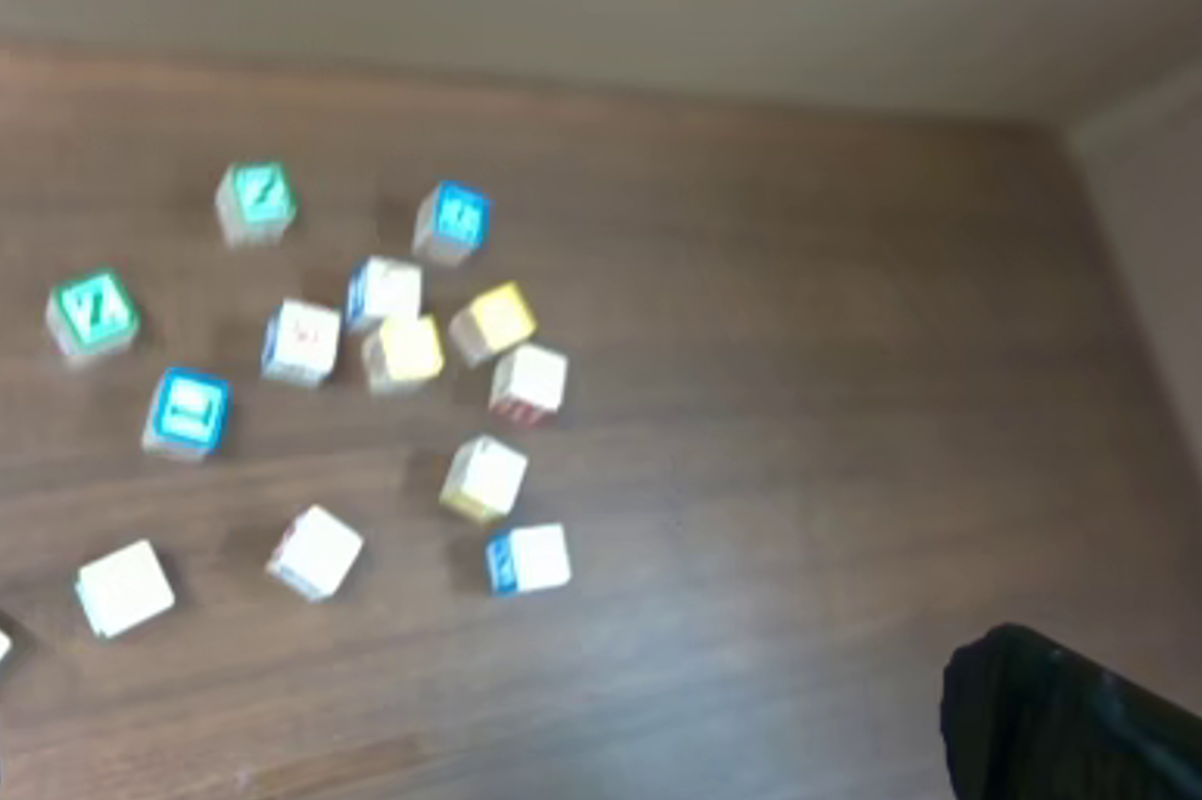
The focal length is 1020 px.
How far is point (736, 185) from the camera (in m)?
0.740
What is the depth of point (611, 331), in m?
0.639
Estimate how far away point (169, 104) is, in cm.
56.2
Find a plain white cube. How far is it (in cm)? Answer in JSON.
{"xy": [126, 596], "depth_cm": 43.4}
